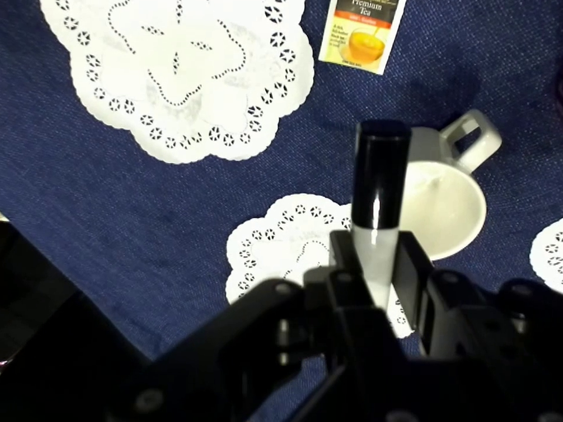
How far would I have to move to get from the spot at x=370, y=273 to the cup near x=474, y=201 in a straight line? around 20.1cm
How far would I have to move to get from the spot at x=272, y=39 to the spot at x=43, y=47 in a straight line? around 21.9cm
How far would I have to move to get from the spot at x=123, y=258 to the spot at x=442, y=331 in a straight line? around 52.2cm
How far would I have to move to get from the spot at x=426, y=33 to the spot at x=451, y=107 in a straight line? around 6.8cm
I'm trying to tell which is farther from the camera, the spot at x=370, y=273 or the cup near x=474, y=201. the cup near x=474, y=201
